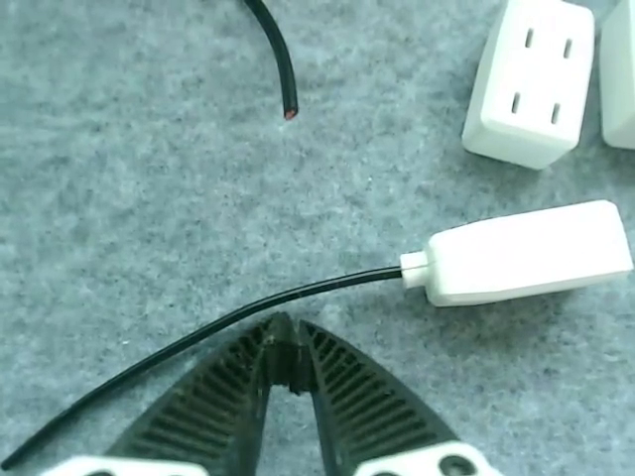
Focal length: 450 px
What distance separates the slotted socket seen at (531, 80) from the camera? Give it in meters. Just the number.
0.132

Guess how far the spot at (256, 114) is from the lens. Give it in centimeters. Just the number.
15.2

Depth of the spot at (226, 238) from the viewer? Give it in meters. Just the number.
0.144

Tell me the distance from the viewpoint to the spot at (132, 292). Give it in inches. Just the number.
5.6

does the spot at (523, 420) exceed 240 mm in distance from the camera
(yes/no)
No

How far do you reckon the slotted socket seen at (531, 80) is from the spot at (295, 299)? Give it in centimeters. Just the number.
9.6

